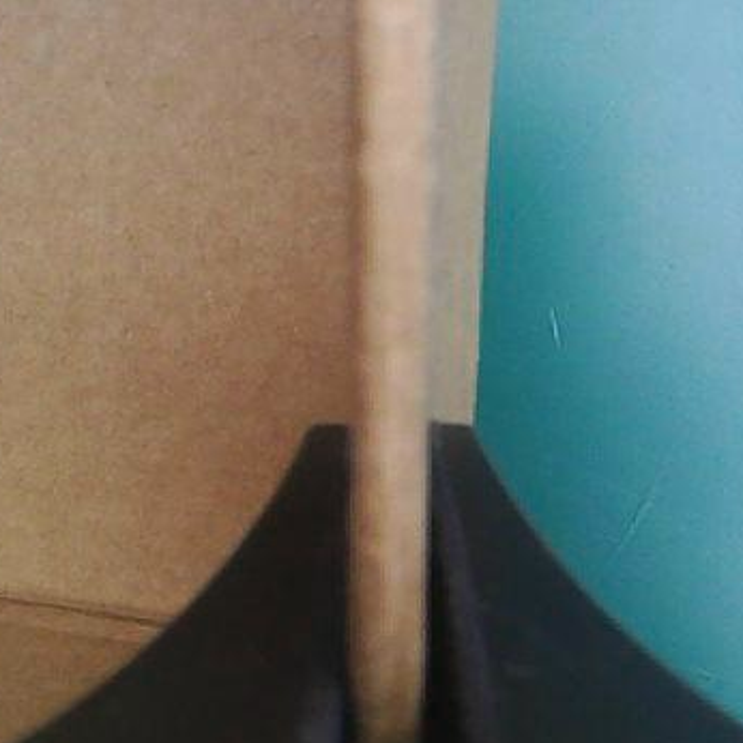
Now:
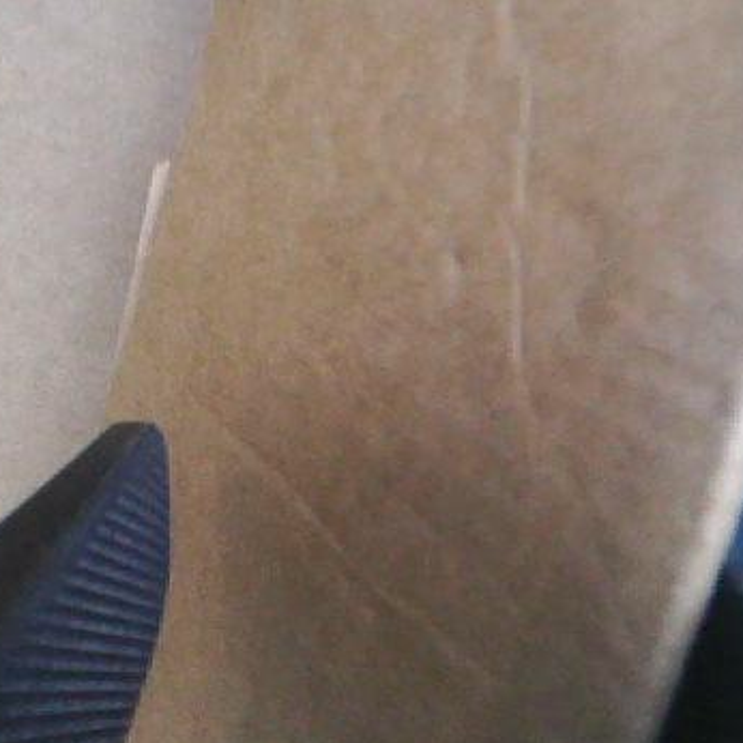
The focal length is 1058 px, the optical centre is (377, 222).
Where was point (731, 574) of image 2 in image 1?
on the gripper
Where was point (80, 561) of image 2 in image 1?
on the gripper
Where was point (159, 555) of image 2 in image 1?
on the gripper
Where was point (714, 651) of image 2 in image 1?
on the gripper
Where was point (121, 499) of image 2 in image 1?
on the gripper
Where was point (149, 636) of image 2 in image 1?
on the gripper
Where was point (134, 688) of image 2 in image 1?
on the gripper
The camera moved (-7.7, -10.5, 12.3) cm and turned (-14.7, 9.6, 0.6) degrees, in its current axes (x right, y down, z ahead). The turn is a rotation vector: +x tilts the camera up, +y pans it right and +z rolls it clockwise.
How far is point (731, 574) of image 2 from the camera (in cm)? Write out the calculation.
Same point in image 1: it moves with the camera, so can't triangulate
Estimated depth ~ 8.8 cm
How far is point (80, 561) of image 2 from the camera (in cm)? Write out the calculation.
Same point in image 1: it moves with the camera, so can't triangulate
Estimated depth ~ 9.1 cm
